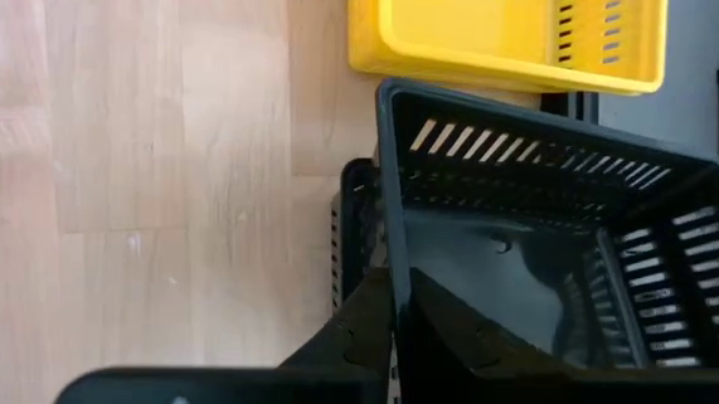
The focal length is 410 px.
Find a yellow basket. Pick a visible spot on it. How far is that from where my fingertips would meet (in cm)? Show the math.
Where the fingertips would meet: at (394, 286), depth ~ 10.9 cm
Yellow basket: at (518, 37), depth ~ 22.7 cm
Ahead = object depth - fingertip depth = 22.7 - 10.9 = 11.8 cm
Right of the fingertips ~ 8.1 cm
Down from the fingertips ~ -11.9 cm
Distance = sqrt(ahead**2 + right**2 + down**2) = sqrt(11.8**2 + 8.1**2 + (-11.9)**2) = 18.6 cm
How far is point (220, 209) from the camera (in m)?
0.181
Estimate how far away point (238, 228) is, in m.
0.184
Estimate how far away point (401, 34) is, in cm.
20.2
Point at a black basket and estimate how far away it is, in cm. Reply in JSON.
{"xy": [573, 223], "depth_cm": 18.6}
